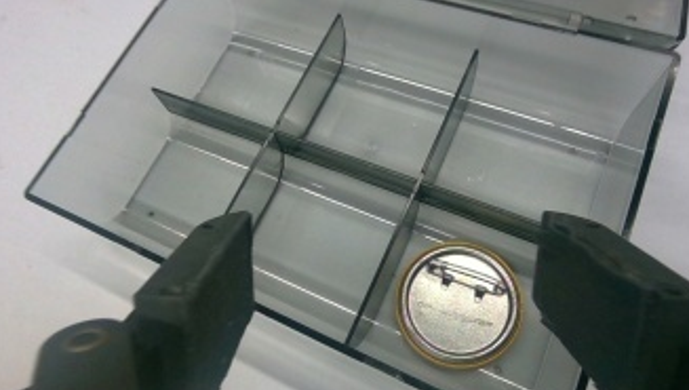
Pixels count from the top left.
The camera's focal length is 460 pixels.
From where this photo was taken, how far away is the surface at (302, 148)? A rough figure will do. Reply in plain English.
Answer: Estimated at 19 centimetres.
Camera-to-pin badge at (460, 306) range? A rough figure will do. Reply in plain English.
Answer: 16 centimetres from the camera.
Is the surface at (9, 15) further away from the camera than the surface at (475, 338)? Return a boolean.
Answer: true
Please tell me the depth of the surface at (239, 152) as seen from the camera. A rough figure will do. Reply in plain English.
Answer: Estimated at 20 centimetres.
is the surface at (36, 260) more distant from the lens than the surface at (489, 258)
Return a boolean.
Answer: true
How far does the surface at (258, 108) lie from the point of view of this shot? A rough figure will do. Reply in plain English.
Answer: That's 21 centimetres.
